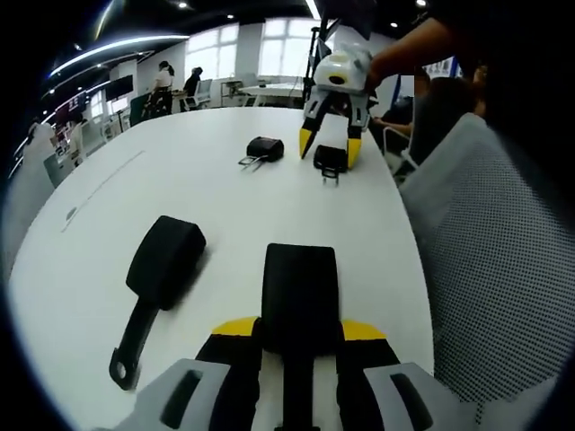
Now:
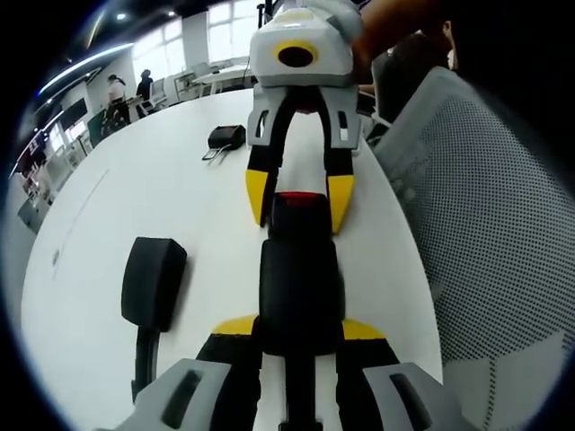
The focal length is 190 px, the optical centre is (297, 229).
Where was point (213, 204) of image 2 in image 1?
[240, 205]
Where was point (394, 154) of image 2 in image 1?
[417, 194]
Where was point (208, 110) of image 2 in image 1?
[250, 120]
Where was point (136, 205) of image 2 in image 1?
[165, 188]
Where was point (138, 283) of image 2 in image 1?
[152, 255]
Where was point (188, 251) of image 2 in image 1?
[207, 241]
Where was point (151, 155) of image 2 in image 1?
[188, 148]
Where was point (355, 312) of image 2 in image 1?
hidden
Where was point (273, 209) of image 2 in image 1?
moved
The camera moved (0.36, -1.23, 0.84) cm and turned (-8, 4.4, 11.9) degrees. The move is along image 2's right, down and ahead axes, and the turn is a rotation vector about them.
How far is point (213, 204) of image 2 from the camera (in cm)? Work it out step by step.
Match in image 1: (240, 205)
Lens distortion: too large to triangulate
Depth by eye ~ 18.5 cm
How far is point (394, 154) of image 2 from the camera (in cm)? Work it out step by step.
Match in image 1: (417, 194)
Lens distortion: too large to triangulate
Depth by eye ~ 22.9 cm
